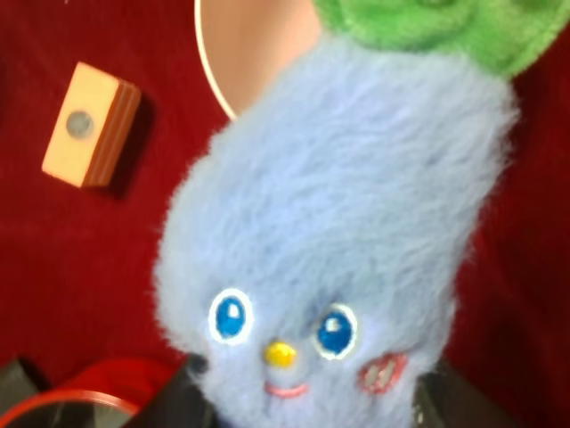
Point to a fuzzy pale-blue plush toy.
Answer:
[347, 224]

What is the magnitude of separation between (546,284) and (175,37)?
224mm

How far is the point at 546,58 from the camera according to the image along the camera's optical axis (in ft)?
0.826

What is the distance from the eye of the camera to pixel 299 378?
0.261ft

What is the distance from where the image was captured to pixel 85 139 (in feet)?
0.899

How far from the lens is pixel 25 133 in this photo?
12.11 inches

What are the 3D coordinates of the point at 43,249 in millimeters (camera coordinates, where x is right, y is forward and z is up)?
(-138, 311, -18)

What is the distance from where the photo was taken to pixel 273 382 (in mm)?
80

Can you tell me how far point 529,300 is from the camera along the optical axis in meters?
0.261

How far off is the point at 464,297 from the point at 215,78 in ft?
0.527

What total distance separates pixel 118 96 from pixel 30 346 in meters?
0.157

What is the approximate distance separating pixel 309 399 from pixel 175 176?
225mm

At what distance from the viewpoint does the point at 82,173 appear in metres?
0.275

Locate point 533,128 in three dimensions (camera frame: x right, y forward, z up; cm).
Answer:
(11.8, 25.5, 4.2)

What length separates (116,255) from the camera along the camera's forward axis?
30.2 cm
